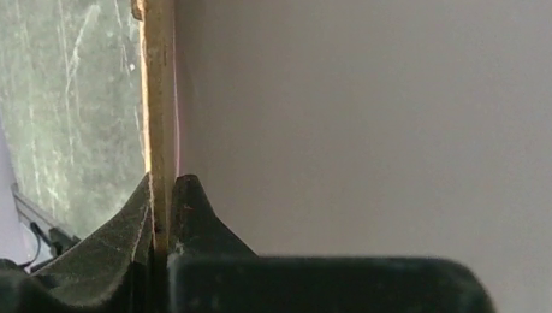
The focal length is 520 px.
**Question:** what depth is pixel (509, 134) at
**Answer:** 23.1 cm

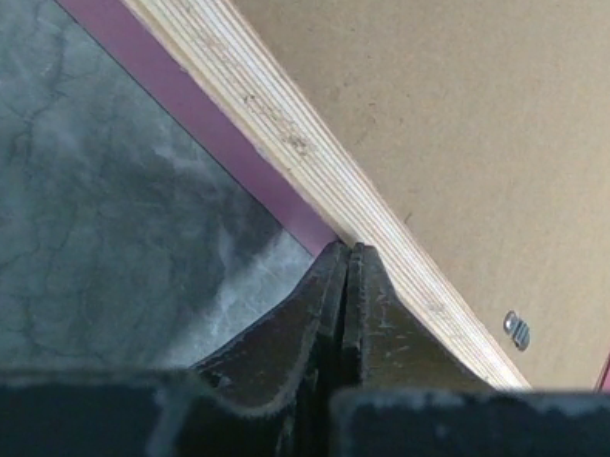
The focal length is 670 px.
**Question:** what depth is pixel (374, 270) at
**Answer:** 12.3 cm

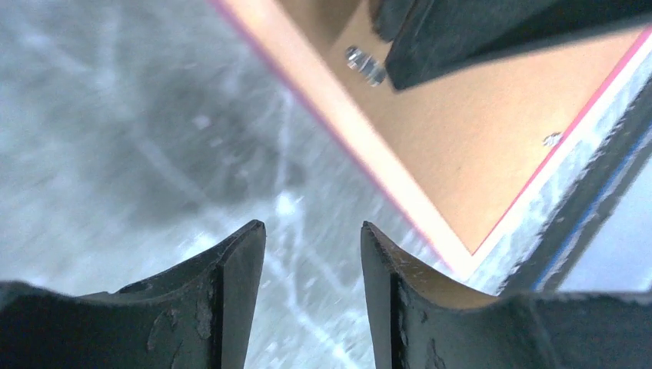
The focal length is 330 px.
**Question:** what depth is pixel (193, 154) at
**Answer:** 14.3 cm

